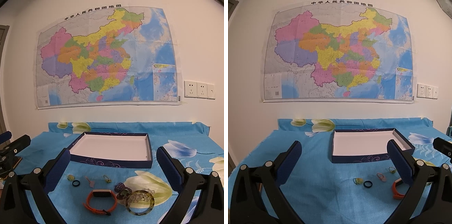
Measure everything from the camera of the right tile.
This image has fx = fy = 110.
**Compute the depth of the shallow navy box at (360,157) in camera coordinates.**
About 11.6 in

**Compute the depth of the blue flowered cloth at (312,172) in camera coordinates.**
About 10.0 in

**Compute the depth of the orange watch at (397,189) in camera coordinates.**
About 7.1 in

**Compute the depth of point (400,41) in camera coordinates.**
About 17.9 in

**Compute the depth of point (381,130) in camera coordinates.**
About 18.6 in

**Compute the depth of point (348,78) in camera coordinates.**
About 20.1 in

